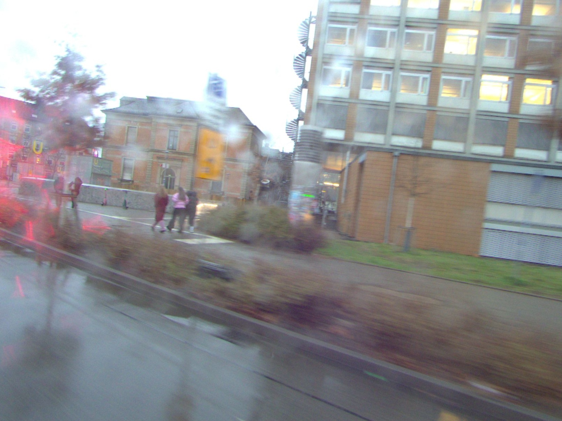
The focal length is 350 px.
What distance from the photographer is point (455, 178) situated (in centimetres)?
1755

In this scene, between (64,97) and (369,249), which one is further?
(369,249)

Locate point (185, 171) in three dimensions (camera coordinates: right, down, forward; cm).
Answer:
(-173, -68, 646)

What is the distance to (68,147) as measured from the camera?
33.6ft

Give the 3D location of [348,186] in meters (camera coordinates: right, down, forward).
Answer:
(4.98, -1.69, 25.01)

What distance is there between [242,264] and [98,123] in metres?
5.44

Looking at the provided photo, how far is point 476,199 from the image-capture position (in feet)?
56.7

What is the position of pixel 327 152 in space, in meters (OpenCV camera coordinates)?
(4.60, -5.43, 33.59)

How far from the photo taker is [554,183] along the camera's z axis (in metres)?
16.6

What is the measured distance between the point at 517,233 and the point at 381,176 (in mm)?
7357

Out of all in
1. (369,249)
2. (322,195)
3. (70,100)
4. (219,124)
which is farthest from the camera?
(322,195)

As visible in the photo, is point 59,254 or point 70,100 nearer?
point 59,254

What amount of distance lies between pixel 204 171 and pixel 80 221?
531 cm

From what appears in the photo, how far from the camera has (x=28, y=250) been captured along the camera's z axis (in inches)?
318

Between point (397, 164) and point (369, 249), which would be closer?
point (369, 249)

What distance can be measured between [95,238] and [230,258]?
3.82 metres

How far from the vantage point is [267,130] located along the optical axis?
6583 mm

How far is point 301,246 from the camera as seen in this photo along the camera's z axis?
11.7 metres

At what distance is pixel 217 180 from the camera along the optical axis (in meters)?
6.67

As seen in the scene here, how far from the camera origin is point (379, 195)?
18.4 meters

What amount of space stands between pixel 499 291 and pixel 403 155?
11170 millimetres

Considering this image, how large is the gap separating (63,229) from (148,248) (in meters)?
2.29

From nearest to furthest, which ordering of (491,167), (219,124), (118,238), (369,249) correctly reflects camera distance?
(219,124) → (118,238) → (369,249) → (491,167)
